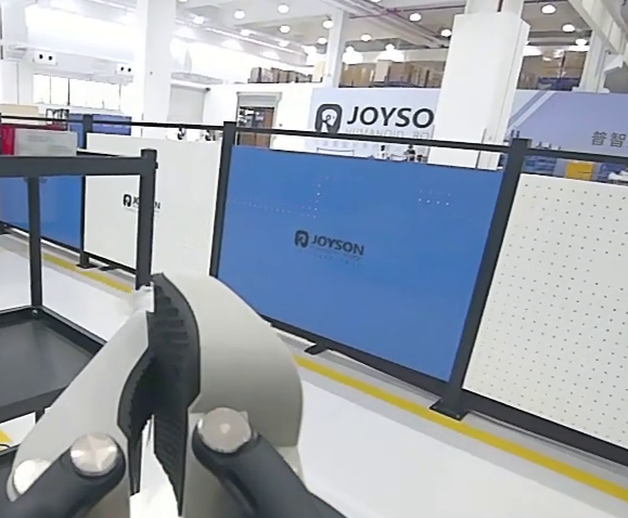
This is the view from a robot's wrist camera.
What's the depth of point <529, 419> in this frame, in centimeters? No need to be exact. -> 231 cm
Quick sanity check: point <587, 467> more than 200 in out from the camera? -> no
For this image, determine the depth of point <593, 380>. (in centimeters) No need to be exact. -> 219 cm
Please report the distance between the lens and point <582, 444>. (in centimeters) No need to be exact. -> 223 cm
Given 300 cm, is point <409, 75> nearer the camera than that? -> no
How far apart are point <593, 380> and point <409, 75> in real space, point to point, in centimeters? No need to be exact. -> 468 cm
